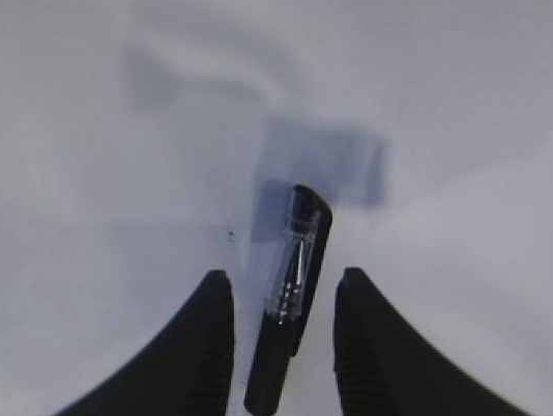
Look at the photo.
Pixel (533, 251) — depth, in mm? Tell me briefly.

Estimated at 153 mm.

Depth estimate for pixel (20, 262), please. I need it in mm. Answer in a sentence.

I'd say 139 mm.

what's the real distance pixel (372, 379) to the pen @ (300, 240)
I need it in mm. Answer in a sentence.

My estimate is 56 mm.

delta depth the pen @ (300, 240) vs pixel (205, 322), in mm? Answer in a sentence.

I'd say 43 mm.

Estimate, in the real 3D scene, the distance from pixel (20, 262) to pixel (81, 248). I need it in mm. Tell me briefly.

Close to 16 mm.

Compared to pixel (372, 379), how much farther from the lens is pixel (277, 362), in mm? Tell me briefly.

Something like 61 mm.

I want to know how far pixel (81, 248) is from the camera. I need it in mm. Tell me briefly.

Close to 139 mm.

How far off is pixel (47, 407) from whoever took this picture, in mm? Tell me briefly.

Close to 153 mm.

